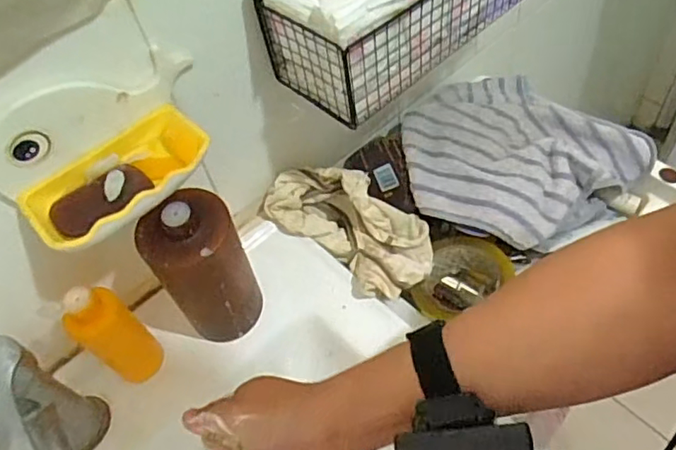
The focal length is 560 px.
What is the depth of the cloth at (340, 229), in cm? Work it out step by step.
Opposite edges: (286, 171), (421, 282)
Physical size ≈ 17.6 cm
Size in the image = sqrt((421 - 286)^2 + (282 - 171)^2) = 175 px
Depth = focal length * physical size / size in the image = 560 * 17.6 / 175 = 56.3 cm
